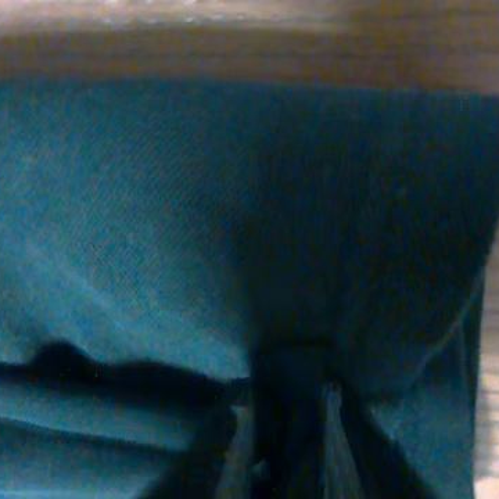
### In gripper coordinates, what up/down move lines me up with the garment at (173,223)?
4.0 cm up

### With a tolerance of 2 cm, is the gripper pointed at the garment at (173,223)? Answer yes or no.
no

